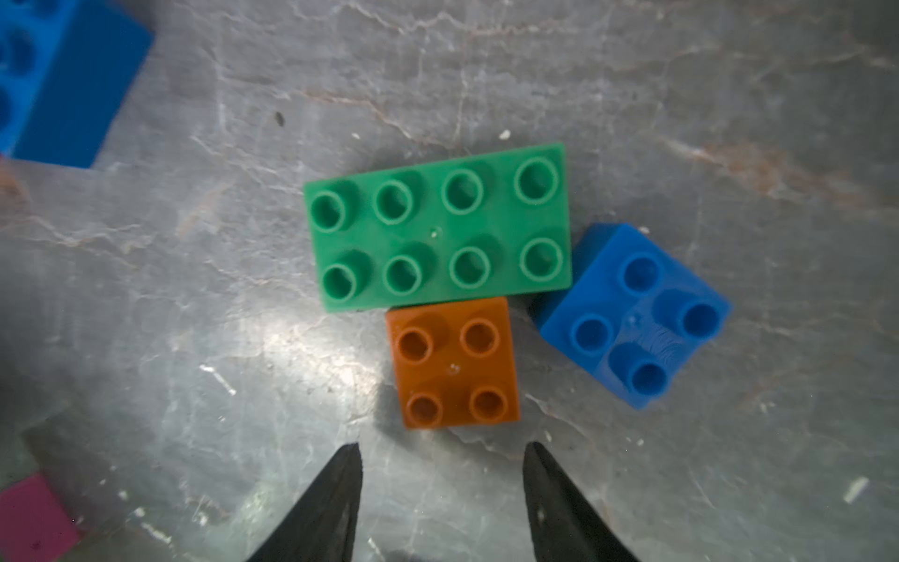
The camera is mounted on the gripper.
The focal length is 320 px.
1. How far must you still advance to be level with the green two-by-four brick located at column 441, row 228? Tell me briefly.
Around 1.0 centimeters to go.
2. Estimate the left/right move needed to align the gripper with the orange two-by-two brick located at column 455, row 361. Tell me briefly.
Best guess: 0.3 centimeters to the right.
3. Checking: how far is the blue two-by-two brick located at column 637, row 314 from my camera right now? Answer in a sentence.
I'd estimate 7.4 centimeters.
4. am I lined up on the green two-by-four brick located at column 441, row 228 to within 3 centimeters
no
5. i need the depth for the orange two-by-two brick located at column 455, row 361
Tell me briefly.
Close to 8.0 centimeters.
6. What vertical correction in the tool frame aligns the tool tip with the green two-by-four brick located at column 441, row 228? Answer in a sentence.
Shift 6.5 centimeters up.
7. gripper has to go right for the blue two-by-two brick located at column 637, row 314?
yes
